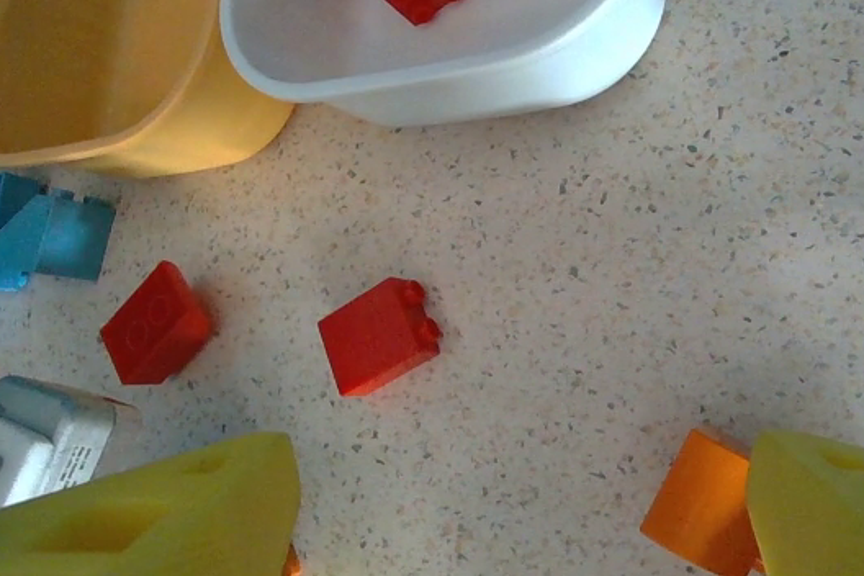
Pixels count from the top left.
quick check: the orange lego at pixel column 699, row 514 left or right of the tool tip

Right

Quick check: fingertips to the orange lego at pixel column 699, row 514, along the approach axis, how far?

5.0 cm

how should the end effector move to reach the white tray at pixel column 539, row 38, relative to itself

Right 0.6 cm / up 4.0 cm / forward 11.3 cm

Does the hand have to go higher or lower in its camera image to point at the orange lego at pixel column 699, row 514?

Down

